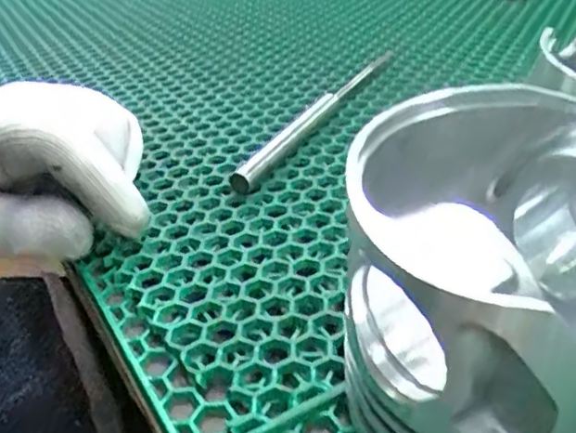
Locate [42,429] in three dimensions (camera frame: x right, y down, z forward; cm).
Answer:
(-14.7, 12.7, 36.6)

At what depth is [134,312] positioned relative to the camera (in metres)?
0.221

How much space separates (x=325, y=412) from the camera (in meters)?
0.180

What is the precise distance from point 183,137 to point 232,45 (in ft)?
0.455

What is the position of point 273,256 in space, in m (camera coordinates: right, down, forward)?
(-0.006, 0.016, 0.239)

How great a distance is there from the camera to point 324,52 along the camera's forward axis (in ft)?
1.341

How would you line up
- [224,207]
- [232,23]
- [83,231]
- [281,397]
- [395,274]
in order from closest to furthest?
[395,274] < [281,397] < [83,231] < [224,207] < [232,23]

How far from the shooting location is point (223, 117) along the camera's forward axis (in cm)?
34.8

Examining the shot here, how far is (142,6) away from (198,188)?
0.315m

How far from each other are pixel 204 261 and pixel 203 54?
0.230 metres

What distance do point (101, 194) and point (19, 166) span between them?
0.120 feet

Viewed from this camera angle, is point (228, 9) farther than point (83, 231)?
Yes

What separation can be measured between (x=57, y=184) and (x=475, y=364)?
17.6 centimetres

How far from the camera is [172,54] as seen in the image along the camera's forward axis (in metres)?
0.437

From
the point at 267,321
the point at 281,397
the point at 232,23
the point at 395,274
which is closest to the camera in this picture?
the point at 395,274

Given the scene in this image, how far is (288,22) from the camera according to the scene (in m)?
0.481

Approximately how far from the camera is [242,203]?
0.896 ft

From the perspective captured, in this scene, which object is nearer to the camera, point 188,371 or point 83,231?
point 188,371

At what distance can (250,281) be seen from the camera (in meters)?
0.229

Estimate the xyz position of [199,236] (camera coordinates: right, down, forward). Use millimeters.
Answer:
(-37, 8, 256)

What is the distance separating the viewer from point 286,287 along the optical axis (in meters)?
0.225

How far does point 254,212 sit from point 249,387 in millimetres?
95

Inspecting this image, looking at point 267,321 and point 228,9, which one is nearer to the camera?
point 267,321
